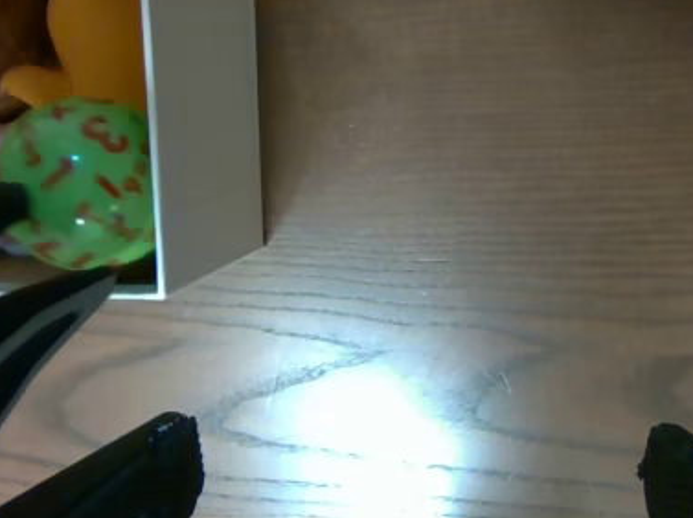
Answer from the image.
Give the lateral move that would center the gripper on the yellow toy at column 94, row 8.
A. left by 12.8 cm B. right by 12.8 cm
A. left by 12.8 cm
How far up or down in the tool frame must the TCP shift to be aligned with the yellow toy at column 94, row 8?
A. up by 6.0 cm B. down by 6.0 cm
A. up by 6.0 cm
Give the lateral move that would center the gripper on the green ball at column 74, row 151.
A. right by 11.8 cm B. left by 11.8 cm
B. left by 11.8 cm
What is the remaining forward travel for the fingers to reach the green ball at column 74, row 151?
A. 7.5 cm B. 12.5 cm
B. 12.5 cm
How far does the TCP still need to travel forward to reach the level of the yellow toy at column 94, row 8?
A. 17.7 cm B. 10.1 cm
A. 17.7 cm
